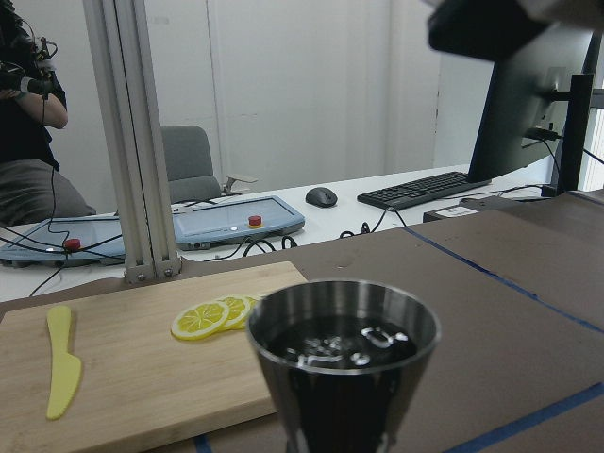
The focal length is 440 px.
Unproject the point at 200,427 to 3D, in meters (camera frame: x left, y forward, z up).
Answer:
(0.076, 0.327, -0.148)

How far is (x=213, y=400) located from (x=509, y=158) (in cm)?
82.5

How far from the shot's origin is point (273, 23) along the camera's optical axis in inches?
95.68

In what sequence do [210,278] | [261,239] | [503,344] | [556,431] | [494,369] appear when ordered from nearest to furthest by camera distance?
1. [556,431]
2. [494,369]
3. [503,344]
4. [210,278]
5. [261,239]

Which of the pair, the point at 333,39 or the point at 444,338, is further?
the point at 333,39

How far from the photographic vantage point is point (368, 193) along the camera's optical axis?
49.42 inches

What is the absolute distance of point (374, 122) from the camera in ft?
8.560

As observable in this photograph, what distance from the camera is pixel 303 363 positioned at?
125 mm

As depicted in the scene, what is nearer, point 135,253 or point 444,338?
point 444,338

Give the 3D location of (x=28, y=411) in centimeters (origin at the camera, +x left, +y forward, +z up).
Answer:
(20.8, 33.2, -13.9)

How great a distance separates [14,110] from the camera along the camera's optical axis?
1.333 meters

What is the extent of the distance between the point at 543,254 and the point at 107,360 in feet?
1.879

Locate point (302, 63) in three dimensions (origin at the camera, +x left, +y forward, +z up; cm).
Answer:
(0.1, 257.2, 96.9)

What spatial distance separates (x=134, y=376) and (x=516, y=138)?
86.8 cm

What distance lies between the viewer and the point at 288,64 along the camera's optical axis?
2538mm

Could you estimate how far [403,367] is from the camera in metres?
0.092

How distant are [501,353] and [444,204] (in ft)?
2.715

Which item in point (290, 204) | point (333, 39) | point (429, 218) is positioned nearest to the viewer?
point (429, 218)

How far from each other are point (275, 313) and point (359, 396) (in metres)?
0.040

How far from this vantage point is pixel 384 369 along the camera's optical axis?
9.0cm

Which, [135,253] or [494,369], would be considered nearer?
[494,369]

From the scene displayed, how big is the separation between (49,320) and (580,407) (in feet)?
1.607

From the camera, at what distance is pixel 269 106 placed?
2565mm
